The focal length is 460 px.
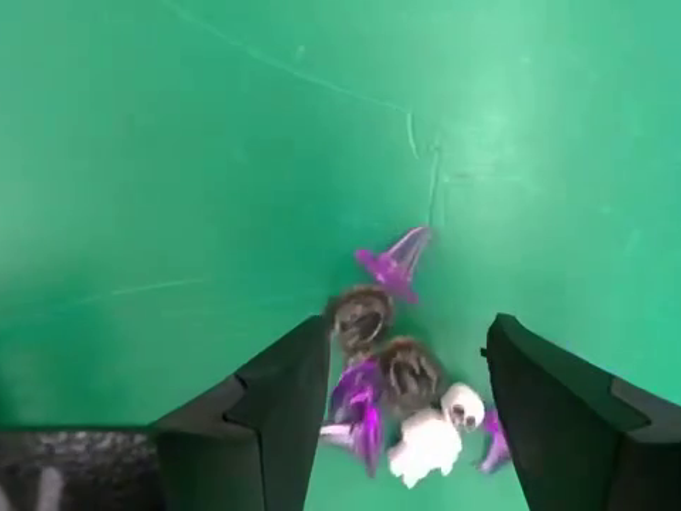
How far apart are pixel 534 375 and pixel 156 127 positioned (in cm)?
12.4

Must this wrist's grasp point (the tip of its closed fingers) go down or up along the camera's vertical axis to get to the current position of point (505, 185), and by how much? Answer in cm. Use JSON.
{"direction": "up", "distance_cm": 4.0}

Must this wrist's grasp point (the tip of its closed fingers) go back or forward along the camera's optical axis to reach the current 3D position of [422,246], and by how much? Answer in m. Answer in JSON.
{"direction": "forward", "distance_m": 0.034}

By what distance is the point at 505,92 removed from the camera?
135 mm

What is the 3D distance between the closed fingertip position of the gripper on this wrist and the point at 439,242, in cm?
4.3

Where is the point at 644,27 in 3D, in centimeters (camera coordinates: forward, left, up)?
(13.0, -9.0, 6.7)

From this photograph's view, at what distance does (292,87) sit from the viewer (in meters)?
0.138

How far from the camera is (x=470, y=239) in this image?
141 mm

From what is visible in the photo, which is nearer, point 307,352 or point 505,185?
point 307,352

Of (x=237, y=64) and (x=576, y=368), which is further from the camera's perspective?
(x=237, y=64)

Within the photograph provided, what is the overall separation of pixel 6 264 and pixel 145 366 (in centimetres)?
5.3

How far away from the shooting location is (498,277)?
5.59 inches

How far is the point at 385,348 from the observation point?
143mm

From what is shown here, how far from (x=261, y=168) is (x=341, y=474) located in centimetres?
10.3

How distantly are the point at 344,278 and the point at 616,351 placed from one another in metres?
0.091

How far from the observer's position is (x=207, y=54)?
0.451 ft

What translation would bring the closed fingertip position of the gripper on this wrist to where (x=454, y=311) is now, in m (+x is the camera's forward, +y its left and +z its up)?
(0.036, -0.019, 0.001)

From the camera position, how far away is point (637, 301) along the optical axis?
14.0 cm

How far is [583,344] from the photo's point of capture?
0.143 meters

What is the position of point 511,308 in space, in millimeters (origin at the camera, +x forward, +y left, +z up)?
(143, -54, -17)

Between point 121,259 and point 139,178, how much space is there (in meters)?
0.026

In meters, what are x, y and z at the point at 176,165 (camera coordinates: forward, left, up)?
(0.143, 0.049, 0.027)

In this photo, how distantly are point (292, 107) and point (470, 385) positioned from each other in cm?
10.3

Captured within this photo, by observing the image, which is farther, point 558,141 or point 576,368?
point 558,141

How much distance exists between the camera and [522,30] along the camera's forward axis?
5.21 inches
